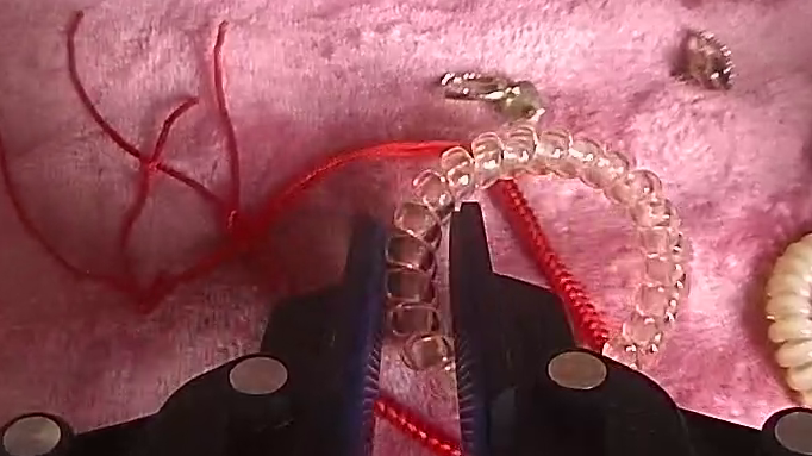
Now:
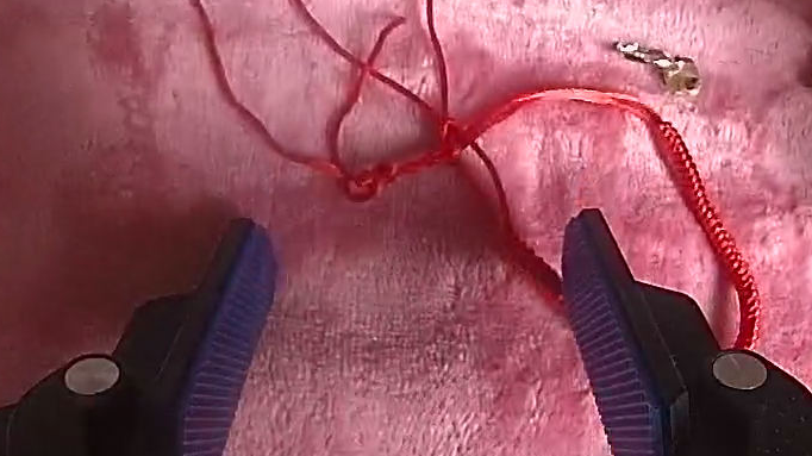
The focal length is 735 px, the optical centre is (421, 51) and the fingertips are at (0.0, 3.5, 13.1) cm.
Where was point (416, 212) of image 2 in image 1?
[208, 315]
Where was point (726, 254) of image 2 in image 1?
[575, 306]
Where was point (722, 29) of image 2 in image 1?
[574, 33]
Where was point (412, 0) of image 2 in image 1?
[206, 75]
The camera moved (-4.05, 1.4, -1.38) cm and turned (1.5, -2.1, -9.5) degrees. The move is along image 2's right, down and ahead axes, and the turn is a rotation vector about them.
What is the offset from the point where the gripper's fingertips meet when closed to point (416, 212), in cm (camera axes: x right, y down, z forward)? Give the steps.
Match in image 1: (208, 315)
Lens distortion: too large to triangulate
Depth ≈ 13.8 cm
Right of the camera = (x - centre x) * depth / focal length = (416 - 421) * 13.8 / 735 = -0.1 cm
Down from the camera = (y - centre y) * depth / focal length = (212 - 51) * 13.8 / 735 = 3.0 cm
Offset = (right, down, depth) - fingertips = (-0.1, 3.0, 13.8) - (0.0, 3.5, 13.1) = (-0.1, -0.5, 0.7) cm
Between the fingers? maybe
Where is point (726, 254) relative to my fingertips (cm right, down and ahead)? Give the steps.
Match in image 1: (575, 306)
Lens distortion: too large to triangulate
Depth ≈ 14.7 cm
Right of the camera ≈ 6.7 cm
Down from the camera ≈ 4.4 cm
Offset = (right, down, depth) - fingertips = (6.7, 4.4, 14.7) - (0.0, 3.5, 13.1) = (6.7, 0.9, 1.6) cm
Between the fingers? no
